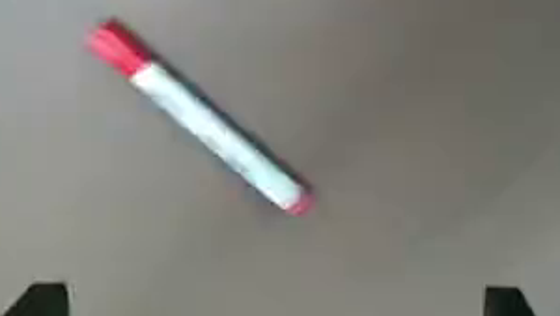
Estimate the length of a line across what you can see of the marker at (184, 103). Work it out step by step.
Real size ≈ 14.7 cm
Opposite edges: (97, 29), (309, 209)
Apparent size = sqrt((309 - 97)^2 + (209 - 29)^2) = 278 px
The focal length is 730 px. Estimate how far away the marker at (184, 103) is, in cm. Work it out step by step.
Depth = focal length * real size / apparent size = 730 * 14.7 / 278 = 38.6 cm
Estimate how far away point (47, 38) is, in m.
0.371
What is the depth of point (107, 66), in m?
0.375
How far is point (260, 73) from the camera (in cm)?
37.6
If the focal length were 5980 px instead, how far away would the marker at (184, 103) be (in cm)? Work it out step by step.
Depth = focal length * real size / apparent size = 5980 * 14.7 / 278 = 316.2 cm
